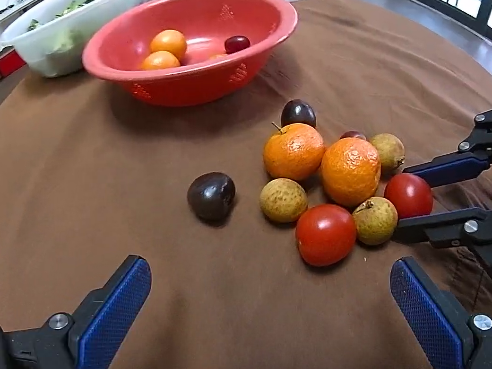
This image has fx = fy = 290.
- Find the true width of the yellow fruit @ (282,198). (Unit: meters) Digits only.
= 0.026
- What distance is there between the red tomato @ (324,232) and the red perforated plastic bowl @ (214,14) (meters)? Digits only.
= 0.279
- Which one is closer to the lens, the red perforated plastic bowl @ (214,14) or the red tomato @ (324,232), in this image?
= red tomato
